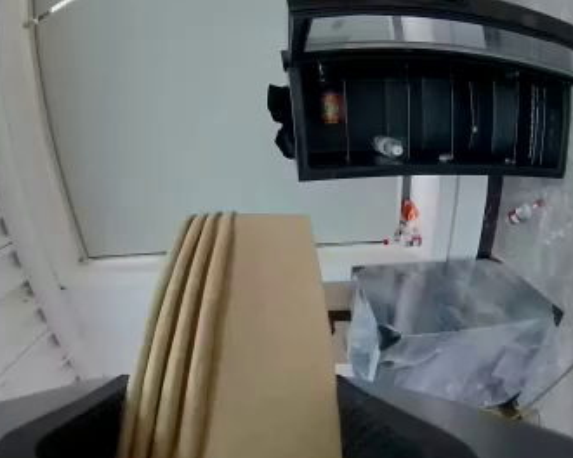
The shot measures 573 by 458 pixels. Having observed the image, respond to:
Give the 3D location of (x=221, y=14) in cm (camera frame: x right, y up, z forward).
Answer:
(-26.0, 104.0, 106.3)

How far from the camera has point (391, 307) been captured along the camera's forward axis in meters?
0.935

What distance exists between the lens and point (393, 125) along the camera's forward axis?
38.23 inches

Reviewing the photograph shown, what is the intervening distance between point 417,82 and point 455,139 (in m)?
0.267

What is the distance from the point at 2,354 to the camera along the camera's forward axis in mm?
918

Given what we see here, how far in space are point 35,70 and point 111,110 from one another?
2.151 feet

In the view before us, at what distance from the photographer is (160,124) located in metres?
1.223

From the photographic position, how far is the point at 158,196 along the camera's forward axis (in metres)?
1.348

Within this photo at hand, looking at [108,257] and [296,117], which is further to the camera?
[108,257]

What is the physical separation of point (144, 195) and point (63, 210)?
0.627 meters

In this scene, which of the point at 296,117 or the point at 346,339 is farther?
the point at 346,339

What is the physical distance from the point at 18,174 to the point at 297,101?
1632 mm

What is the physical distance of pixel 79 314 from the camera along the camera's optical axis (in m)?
1.392

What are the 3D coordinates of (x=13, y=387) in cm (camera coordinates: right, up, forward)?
(-172.7, -102.0, 92.8)

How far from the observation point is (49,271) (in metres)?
1.253

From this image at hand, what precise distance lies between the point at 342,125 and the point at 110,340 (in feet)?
6.242

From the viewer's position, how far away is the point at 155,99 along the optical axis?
1.179 metres

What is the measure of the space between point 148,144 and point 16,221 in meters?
0.995

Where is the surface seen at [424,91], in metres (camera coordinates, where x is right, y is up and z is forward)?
(0.528, 0.514, 0.918)

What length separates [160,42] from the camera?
3.566 ft
